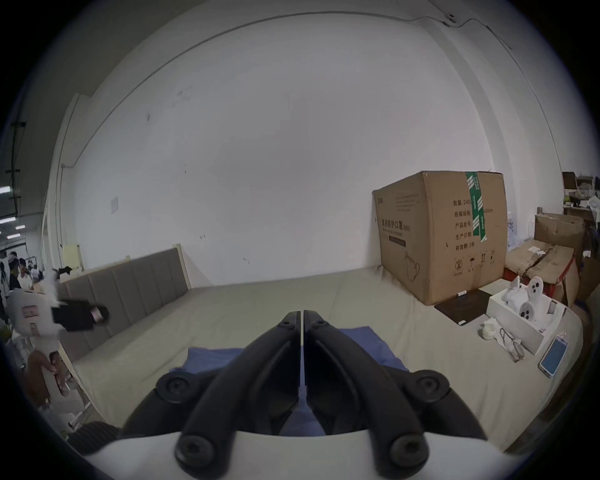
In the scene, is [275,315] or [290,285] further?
[290,285]

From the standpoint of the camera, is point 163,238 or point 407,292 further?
point 163,238

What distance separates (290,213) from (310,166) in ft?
1.125

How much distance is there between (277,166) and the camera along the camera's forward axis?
1.115m

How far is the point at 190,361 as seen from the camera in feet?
1.391

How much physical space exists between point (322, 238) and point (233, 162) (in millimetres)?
825

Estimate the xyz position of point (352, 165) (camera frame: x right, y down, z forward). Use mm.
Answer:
(345, -492, 1070)

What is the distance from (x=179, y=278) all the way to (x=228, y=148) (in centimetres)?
106.2

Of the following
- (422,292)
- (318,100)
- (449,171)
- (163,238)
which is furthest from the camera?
(163,238)

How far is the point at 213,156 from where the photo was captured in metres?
1.141

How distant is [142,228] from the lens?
1.284 meters

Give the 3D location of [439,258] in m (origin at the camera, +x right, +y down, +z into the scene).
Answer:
(0.502, 0.067, 0.510)

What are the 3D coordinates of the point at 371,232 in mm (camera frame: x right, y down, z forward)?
(479, -53, 1122)

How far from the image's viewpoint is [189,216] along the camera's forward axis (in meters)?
1.221

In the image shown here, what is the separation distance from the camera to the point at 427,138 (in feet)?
3.164

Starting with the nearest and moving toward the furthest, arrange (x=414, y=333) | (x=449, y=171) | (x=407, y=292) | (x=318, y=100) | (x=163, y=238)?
(x=414, y=333) < (x=449, y=171) < (x=407, y=292) < (x=318, y=100) < (x=163, y=238)

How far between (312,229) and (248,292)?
573mm

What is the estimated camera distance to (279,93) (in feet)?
3.368

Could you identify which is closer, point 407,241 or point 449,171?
point 449,171

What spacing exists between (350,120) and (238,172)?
2.835 ft

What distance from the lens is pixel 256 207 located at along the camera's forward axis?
1.167 meters

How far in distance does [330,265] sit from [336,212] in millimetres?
349

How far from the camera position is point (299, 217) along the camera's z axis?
3.779 ft
